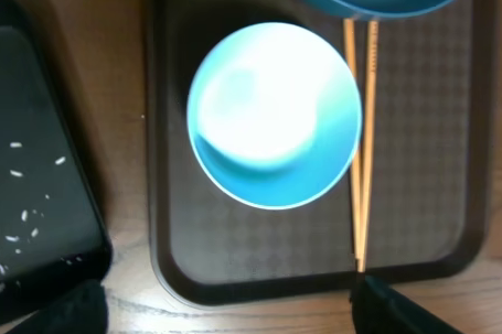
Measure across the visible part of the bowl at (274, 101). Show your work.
Actual size: about 12.1 cm
Edges: (274, 22), (274, 208)
Size in the image = 208 - 22 = 186 px
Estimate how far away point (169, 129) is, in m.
0.26
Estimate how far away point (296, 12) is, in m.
0.28
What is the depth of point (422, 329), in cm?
6.5
